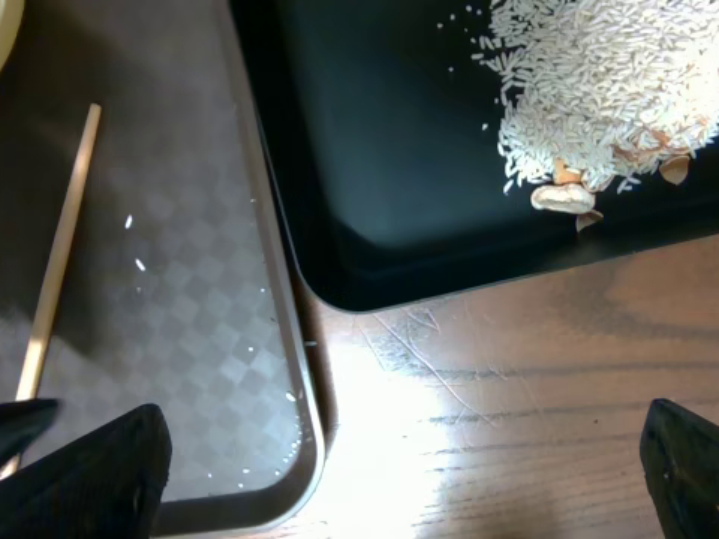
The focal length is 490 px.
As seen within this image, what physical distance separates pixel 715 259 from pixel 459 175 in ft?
0.419

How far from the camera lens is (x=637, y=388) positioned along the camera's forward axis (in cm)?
23.0

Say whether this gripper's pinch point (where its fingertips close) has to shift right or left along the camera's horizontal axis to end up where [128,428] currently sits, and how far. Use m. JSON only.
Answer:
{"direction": "left", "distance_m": 0.048}

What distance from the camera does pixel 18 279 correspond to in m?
0.268

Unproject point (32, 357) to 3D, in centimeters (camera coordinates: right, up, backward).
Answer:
(-17.6, -4.7, -27.4)

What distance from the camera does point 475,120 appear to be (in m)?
0.221

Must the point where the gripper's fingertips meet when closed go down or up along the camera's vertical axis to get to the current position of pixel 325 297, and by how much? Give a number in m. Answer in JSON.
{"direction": "up", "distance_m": 0.023}

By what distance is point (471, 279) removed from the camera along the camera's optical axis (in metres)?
0.211

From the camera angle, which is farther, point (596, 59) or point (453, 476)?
point (453, 476)

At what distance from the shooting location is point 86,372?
10.65 inches

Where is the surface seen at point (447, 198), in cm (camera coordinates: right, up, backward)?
(4.2, 3.4, -22.9)

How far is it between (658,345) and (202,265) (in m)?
0.229

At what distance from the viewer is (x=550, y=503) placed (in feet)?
0.804

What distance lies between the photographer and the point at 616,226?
21.5 cm

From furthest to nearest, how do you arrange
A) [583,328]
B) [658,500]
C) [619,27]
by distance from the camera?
1. [583,328]
2. [619,27]
3. [658,500]

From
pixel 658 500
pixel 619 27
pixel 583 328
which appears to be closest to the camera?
pixel 658 500

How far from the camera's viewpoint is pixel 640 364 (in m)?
0.228

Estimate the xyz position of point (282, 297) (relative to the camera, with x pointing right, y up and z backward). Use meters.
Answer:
(-0.038, -0.014, -0.246)

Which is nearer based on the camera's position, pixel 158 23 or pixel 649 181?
pixel 649 181

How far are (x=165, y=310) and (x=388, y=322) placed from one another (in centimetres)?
11.6

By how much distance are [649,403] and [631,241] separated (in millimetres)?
87

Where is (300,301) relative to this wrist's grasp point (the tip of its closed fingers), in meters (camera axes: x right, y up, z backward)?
(-0.036, 0.018, -0.154)

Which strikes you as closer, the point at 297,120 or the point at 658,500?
the point at 658,500

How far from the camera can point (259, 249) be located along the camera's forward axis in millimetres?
246

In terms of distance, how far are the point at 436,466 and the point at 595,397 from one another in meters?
0.088

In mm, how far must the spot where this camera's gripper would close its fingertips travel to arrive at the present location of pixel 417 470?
176

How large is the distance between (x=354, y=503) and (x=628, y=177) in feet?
0.705
